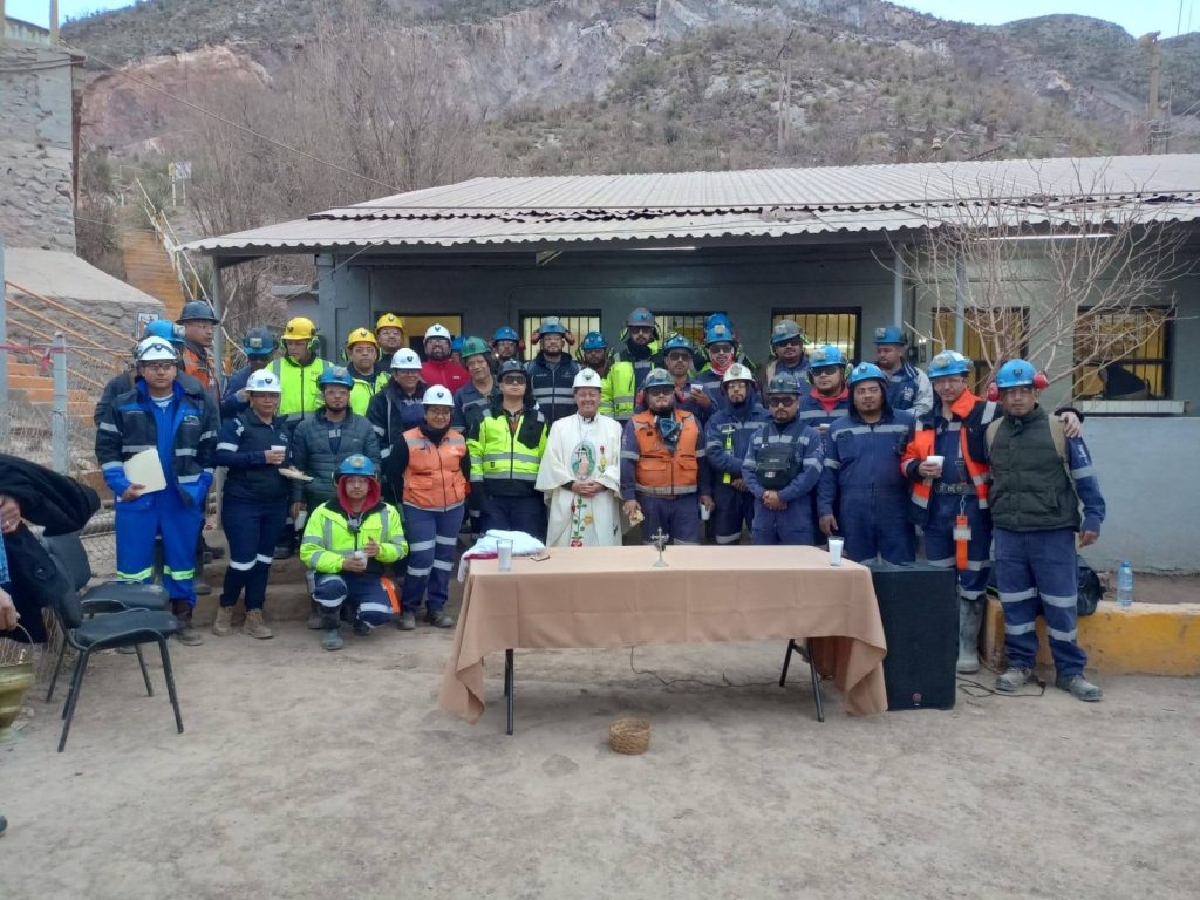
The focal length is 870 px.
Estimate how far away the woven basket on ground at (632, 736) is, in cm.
455.5
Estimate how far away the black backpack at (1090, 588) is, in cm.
573.0
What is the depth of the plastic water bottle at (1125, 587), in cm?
596.5
